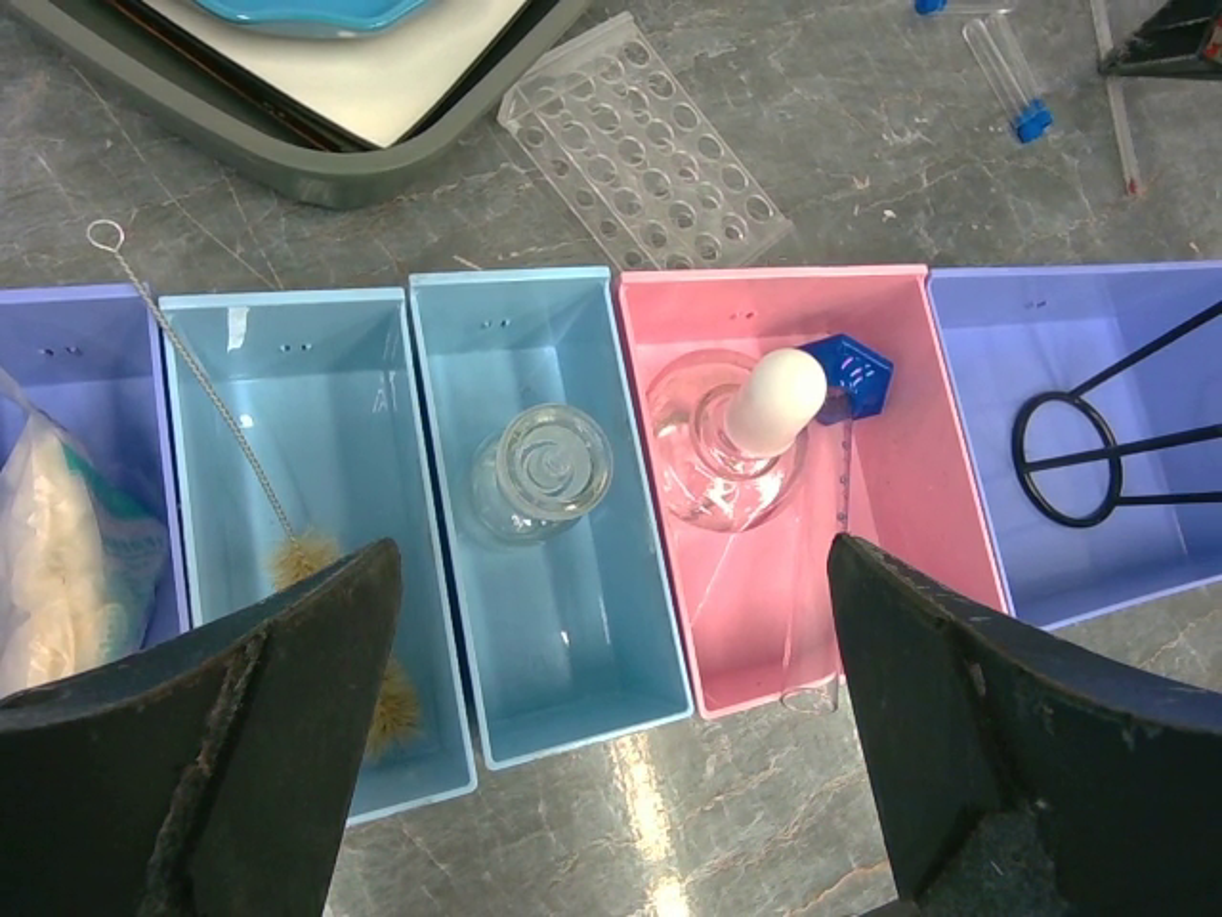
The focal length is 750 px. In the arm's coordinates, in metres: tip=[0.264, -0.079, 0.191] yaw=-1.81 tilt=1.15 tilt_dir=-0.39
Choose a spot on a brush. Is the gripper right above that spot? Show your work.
Brush: at (308, 553)
Going straight down, the gripper lands at: (485, 605)
Gap right in the image ≈ -0.069 m
Gap up in the image ≈ 0.017 m
Image right, in the arm's axes = (cos(yaw), sin(yaw)) = (cos(-1.81), sin(-1.81)) = (-0.237, -0.972)
Image up, in the arm's axes = (-sin(yaw), cos(yaw)) = (0.972, -0.237)
Move = gap right × image right + gap up × image up = -0.069 × (-0.237, -0.972) + 0.017 × (0.972, -0.237) = (0.033, 0.063) m
Goal = tip + move = (0.264, -0.079) + (0.033, 0.063) = (0.297, -0.016) m
Distance to move = √(0.033² + 0.063²) = 0.071 m
Lined up (within 0.02 m)? 0.071 ≥ 0.02, so no
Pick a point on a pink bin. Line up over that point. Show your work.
Pink bin: at (739, 583)
Going straight down, the gripper lands at: (485, 605)
Gap right in the image ≈ 0.119 m
Gap up in the image ≈ 0.011 m
Image right, in the arm's axes = (cos(yaw), sin(yaw)) = (cos(-1.81), sin(-1.81)) = (-0.237, -0.972)
Image up, in the arm's axes = (-sin(yaw), cos(yaw)) = (0.972, -0.237)
Move = gap right × image right + gap up × image up = 0.119 × (-0.237, -0.972) + 0.011 × (0.972, -0.237) = (-0.018, -0.118) m
Goal = tip + move = (0.264, -0.079) + (-0.018, -0.118) = (0.246, -0.197) m
Distance to move = √((-0.018)² + (-0.118)²) = 0.119 m
Lined up before moving (within 0.02 m)? 0.119 ≥ 0.02, so no
